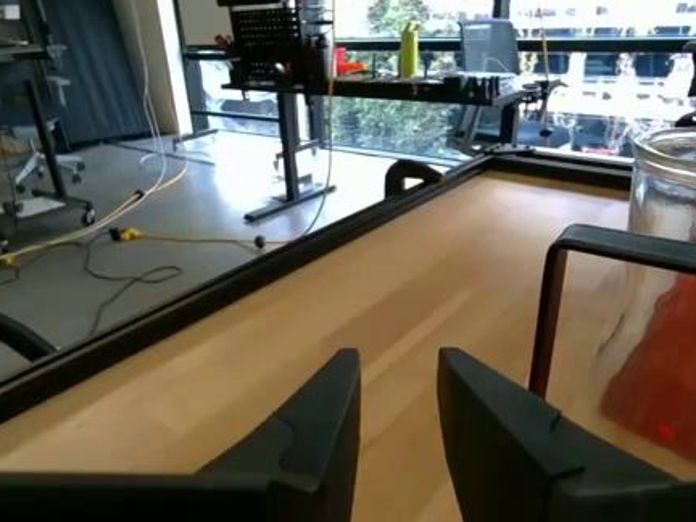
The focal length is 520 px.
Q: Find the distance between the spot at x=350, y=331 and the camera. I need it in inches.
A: 15.8in.
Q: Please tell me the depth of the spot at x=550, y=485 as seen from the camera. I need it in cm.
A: 5.8cm.
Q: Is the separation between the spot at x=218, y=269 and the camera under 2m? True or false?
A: False.
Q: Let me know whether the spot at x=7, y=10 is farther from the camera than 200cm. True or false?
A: True.
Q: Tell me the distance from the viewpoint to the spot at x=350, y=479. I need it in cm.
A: 7.9cm.
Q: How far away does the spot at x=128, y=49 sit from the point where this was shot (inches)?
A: 171.7in.
